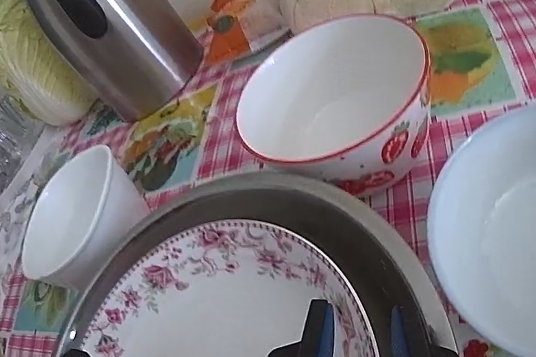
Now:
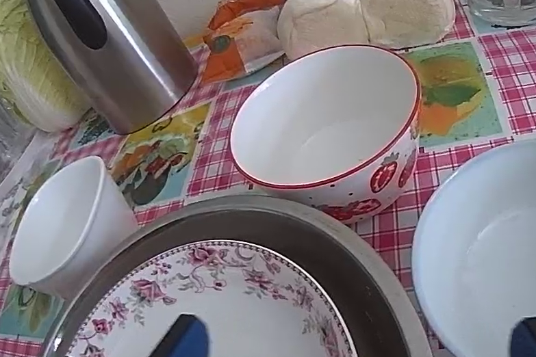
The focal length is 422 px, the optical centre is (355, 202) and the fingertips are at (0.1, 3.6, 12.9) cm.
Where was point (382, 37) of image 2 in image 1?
[387, 7]
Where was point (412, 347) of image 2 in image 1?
[430, 322]
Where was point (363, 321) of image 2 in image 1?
[378, 298]
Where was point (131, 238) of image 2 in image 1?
[141, 224]
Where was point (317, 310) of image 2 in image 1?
[332, 288]
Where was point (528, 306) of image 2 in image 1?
out of view
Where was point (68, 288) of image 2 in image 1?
[81, 280]
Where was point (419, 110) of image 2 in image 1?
[429, 79]
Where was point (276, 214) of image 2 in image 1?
[287, 190]
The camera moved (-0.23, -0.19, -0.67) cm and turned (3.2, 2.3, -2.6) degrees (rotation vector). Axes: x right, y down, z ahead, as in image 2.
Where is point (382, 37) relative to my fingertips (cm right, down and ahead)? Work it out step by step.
Same point in image 1: (387, 7)
Lens distortion: too large to triangulate
Estimated depth: about 33.0 cm
Right of the camera: about 2.2 cm
Down from the camera: about -13.6 cm
From the fingertips = (right, down, depth) - fingertips = (2.2, -13.6, 33.0) - (0.1, 3.6, 12.9) = (2.1, -17.2, 20.1) cm
Between the fingers? no
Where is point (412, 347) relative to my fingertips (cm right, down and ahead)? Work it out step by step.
Same point in image 1: (430, 322)
Lens distortion: small
Corrected for the turn = (430, 322) rotated by (-3.2, -2.3, 2.6) degrees = (408, 350)
Shift in x = 408 - 412 = -4 px, too small to triangulate
Estimated depth: about 13.8 cm
Right of the camera: about 2.0 cm
Down from the camera: about 5.0 cm
From the fingertips = (right, down, depth) - fingertips = (2.0, 5.0, 13.8) - (0.1, 3.6, 12.9) = (1.9, 1.4, 0.9) cm
Between the fingers? maybe
